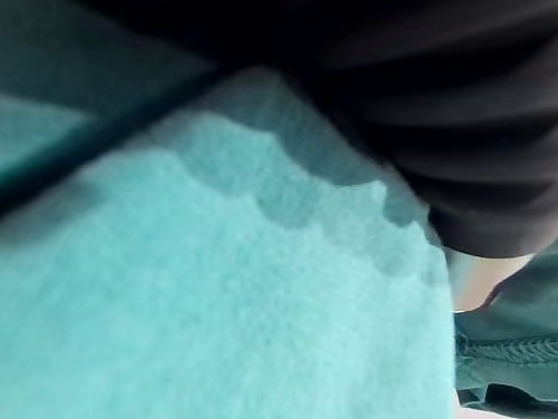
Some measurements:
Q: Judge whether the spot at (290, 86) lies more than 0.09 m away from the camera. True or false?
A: False
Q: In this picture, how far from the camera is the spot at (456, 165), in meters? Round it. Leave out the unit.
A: 0.07
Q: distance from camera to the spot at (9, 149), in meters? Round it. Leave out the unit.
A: 0.05
